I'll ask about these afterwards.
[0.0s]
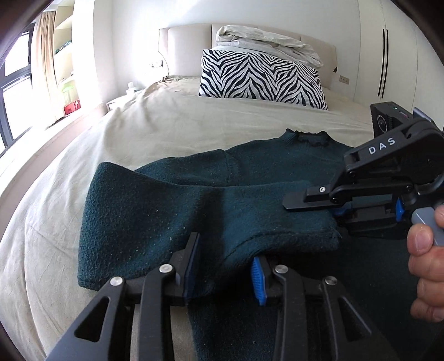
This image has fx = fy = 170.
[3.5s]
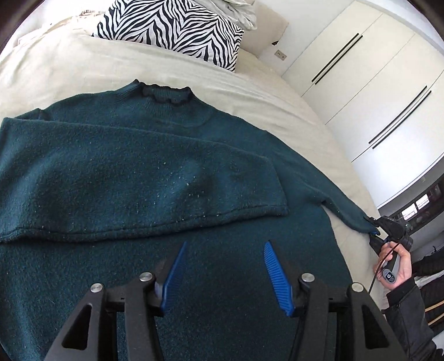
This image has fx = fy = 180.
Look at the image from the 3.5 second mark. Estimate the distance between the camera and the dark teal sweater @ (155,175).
166 millimeters
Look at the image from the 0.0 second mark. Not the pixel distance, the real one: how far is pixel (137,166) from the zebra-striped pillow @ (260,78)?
652 millimeters
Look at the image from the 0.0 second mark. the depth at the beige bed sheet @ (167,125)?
373 millimeters
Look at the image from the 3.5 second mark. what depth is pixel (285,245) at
199 millimeters
